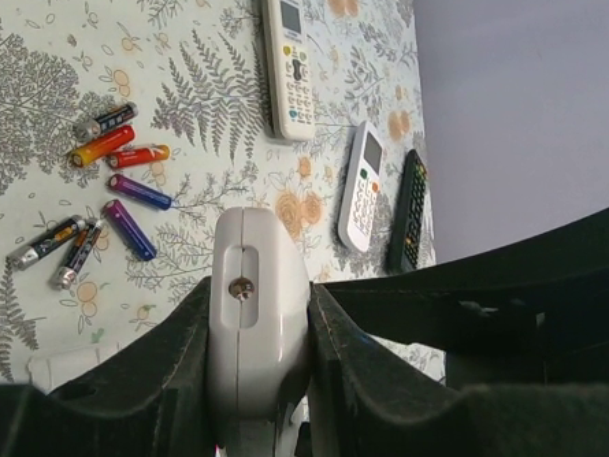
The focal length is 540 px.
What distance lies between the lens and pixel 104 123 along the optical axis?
11.79 inches

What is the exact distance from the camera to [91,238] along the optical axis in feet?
0.940

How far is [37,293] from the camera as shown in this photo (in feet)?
0.879

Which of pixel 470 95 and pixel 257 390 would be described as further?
pixel 470 95

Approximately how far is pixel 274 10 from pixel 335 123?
0.150 metres

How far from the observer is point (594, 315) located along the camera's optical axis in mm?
181

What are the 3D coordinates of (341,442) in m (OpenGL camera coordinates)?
(0.005, -0.027, -0.068)

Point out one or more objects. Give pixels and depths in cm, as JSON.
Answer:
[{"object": "white remote control", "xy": [253, 346], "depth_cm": 10.1}, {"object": "black remote", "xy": [408, 210], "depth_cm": 66.4}]

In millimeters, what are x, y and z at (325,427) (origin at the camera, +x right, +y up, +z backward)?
(3, -32, -87)

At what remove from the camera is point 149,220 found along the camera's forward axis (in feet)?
1.103

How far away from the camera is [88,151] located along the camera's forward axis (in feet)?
0.949

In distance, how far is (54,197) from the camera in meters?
0.280

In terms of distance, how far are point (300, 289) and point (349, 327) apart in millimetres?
15

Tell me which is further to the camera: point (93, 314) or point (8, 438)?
point (93, 314)

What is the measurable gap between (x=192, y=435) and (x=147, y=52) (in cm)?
31.1

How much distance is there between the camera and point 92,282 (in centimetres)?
29.6

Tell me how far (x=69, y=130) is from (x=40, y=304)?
3.80 inches

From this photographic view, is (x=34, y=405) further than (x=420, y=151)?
No
